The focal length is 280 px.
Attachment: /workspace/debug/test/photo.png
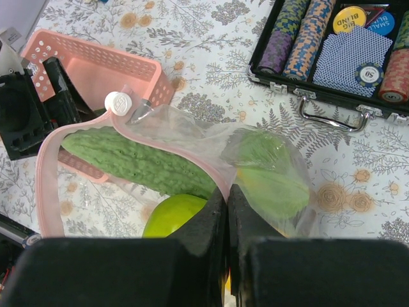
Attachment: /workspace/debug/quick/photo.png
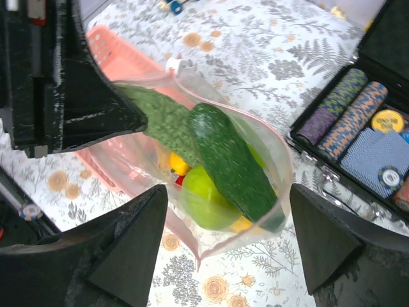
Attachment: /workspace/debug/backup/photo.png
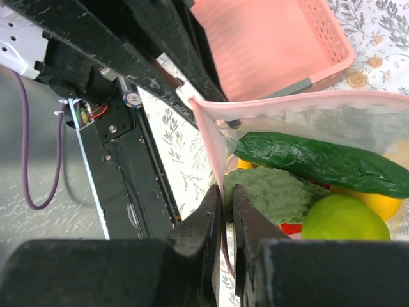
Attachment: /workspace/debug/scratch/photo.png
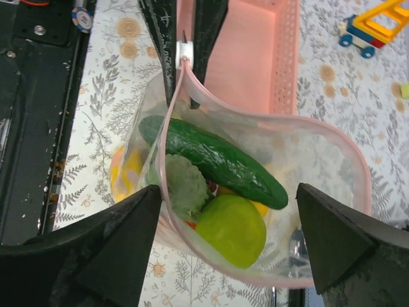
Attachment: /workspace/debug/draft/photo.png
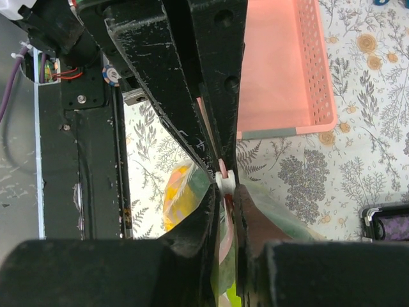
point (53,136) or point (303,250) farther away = point (53,136)
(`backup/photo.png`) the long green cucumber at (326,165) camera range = 165 mm
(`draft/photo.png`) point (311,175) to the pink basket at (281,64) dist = 209 mm
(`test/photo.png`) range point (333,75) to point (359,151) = 123 mm
